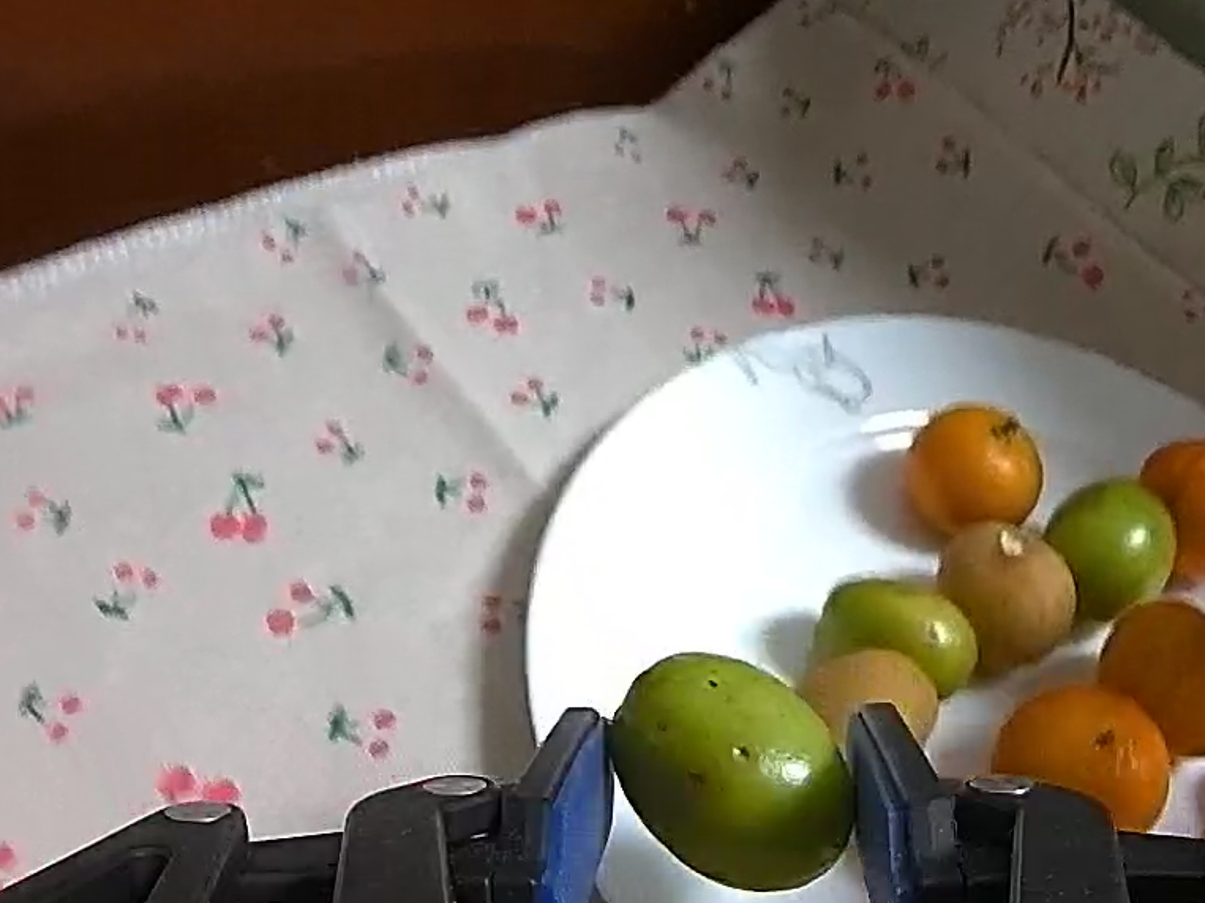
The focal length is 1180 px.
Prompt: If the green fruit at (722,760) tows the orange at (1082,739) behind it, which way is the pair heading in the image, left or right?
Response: Left

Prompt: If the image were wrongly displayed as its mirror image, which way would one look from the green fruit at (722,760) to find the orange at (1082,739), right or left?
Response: Left

